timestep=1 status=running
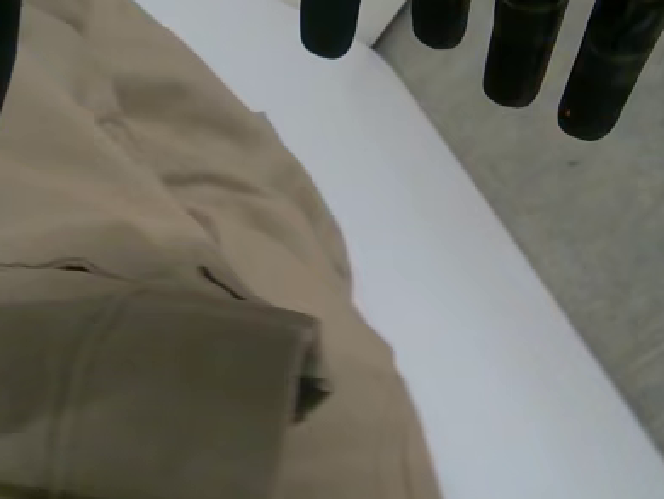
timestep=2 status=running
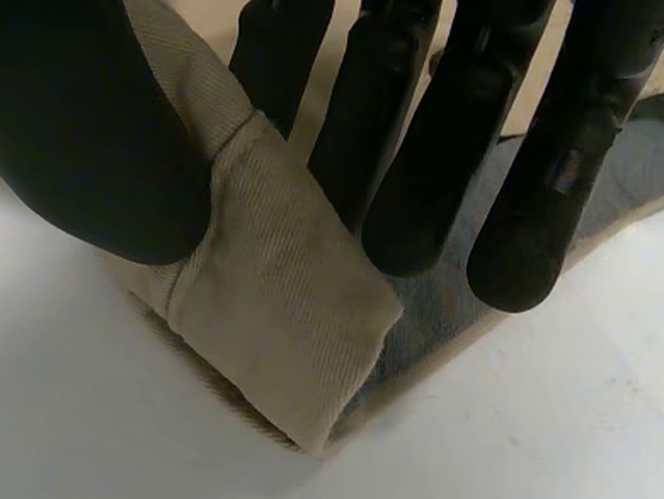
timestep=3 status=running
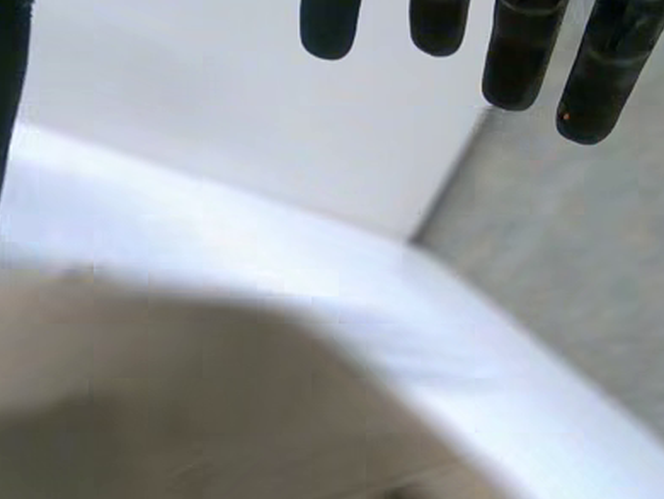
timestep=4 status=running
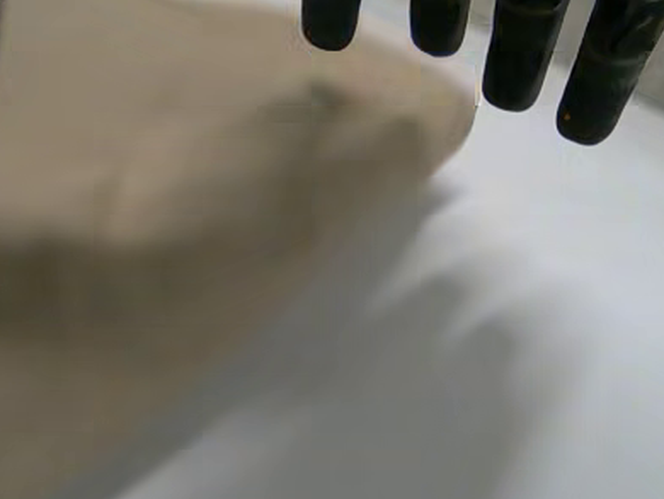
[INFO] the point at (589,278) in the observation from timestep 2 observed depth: 20.9 centimeters.
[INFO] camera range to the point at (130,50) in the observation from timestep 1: 37.0 centimeters.
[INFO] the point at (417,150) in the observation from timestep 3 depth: 82.0 centimeters.
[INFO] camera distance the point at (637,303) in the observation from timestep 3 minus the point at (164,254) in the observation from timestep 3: 22.8 centimeters.
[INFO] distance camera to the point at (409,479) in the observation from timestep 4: 18.6 centimeters.
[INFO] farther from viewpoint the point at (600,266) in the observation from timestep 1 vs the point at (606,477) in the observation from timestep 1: The point at (600,266) in the observation from timestep 1.
